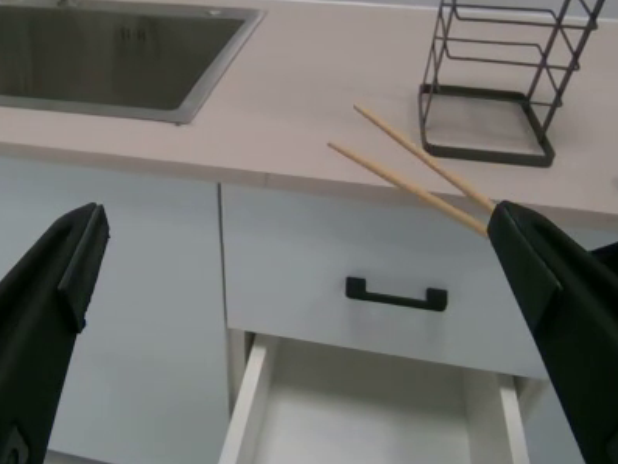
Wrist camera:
Prompt: In the actual world, the point at x=388, y=291 is how far from the point at x=187, y=374?
Response: 30.7 cm

Prompt: Which is further off, the point at x=242, y=108 or the point at x=187, y=374?
Response: the point at x=187, y=374

Prompt: How far into the scene is the point at x=478, y=47, counting from the camera?
Response: 79.7 cm

Prompt: Depth-wise, which is further back, the point at x=49, y=130 or the point at x=182, y=285?
Response: the point at x=182, y=285

Prompt: Quick one: depth of the point at x=388, y=291?
Response: 54.8 cm

Prompt: Say how far the point at x=242, y=108 is from the point at x=182, y=285.
Response: 21.0 cm

Prompt: Depth of the point at x=235, y=287 from the viewer?
Response: 56.9 cm

